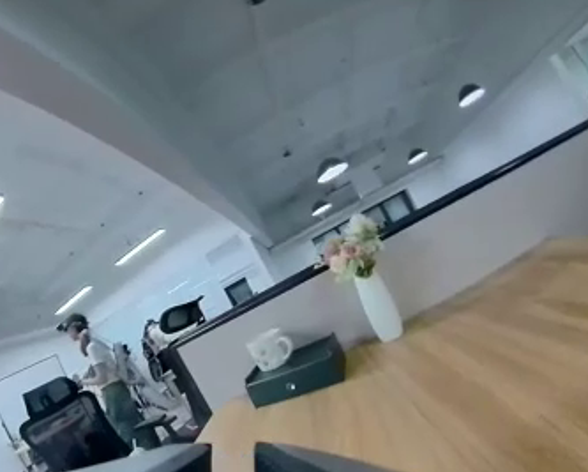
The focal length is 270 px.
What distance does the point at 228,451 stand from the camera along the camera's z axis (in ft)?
1.315

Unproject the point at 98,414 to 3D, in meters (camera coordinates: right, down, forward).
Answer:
(-1.076, 0.961, 0.979)

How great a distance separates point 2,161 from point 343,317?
3.478 m

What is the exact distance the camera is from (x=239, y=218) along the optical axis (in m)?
3.870

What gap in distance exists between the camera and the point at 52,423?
0.739 m

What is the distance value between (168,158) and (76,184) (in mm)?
2333

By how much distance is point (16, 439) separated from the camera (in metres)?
1.457

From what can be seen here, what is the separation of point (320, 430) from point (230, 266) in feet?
15.930

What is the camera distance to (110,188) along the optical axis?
344.3 centimetres

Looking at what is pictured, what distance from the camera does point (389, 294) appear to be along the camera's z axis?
0.658 metres

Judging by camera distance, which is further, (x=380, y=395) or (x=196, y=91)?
(x=196, y=91)

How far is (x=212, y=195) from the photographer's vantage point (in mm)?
2710

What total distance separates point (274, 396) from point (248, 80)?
143.93 inches

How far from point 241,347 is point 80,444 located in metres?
1.149

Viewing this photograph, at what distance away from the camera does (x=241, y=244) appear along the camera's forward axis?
16.901 ft

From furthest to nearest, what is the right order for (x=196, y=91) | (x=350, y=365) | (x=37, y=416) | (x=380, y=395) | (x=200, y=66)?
1. (x=196, y=91)
2. (x=200, y=66)
3. (x=37, y=416)
4. (x=350, y=365)
5. (x=380, y=395)

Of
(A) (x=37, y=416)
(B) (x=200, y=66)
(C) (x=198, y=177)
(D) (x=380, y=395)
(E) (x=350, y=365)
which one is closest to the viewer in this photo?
(D) (x=380, y=395)

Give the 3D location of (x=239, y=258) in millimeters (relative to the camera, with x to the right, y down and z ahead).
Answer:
(-1050, 426, 5091)

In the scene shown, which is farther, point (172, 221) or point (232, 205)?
point (172, 221)

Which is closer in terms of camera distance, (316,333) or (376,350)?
(376,350)

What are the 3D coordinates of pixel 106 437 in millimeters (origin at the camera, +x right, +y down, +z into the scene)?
(-992, 1064, 916)

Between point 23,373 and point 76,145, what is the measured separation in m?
3.169

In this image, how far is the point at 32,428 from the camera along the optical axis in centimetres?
63.9
